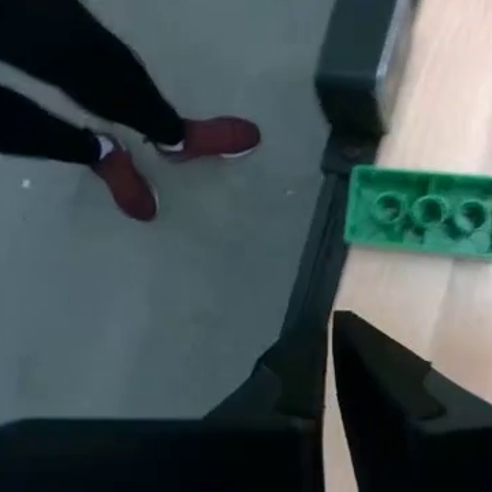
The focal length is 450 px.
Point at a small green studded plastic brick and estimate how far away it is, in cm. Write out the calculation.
Location: (429, 213)
Endpoints: (427, 253), (435, 173)
Size in the image = √((435 - 427)² + (253 - 173)²) = 80 px
True size ≈ 3.2 cm
Depth = focal length × true size / size in the image = 450 × 3.2 / 80 = 18.0 cm
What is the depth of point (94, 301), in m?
1.117
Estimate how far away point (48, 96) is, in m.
1.173
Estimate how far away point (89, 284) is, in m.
1.125
